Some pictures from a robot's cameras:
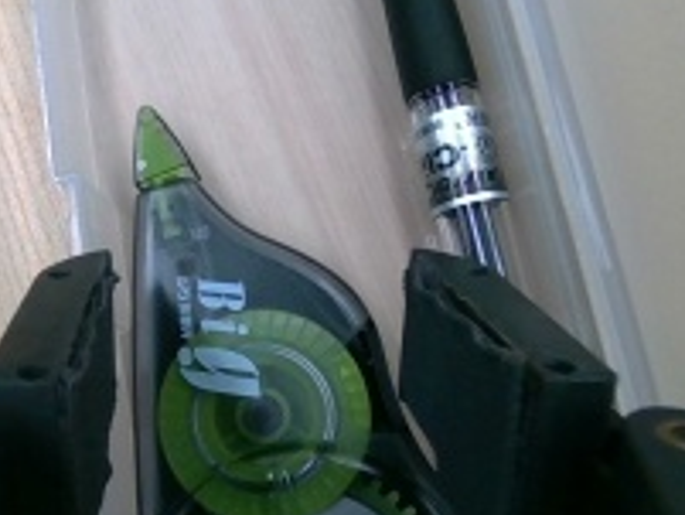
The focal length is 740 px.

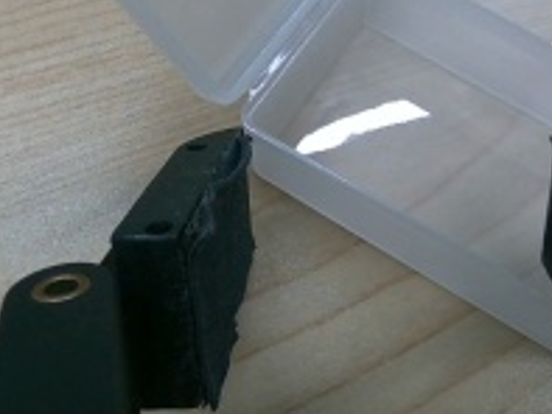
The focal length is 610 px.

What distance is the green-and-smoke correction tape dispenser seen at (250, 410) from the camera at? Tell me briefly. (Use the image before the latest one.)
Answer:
3.4 in, roughly.
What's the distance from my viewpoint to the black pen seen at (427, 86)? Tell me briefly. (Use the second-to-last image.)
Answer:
Maybe 4.8 in.
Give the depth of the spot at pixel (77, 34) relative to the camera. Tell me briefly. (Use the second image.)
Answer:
Maybe 4.9 in.
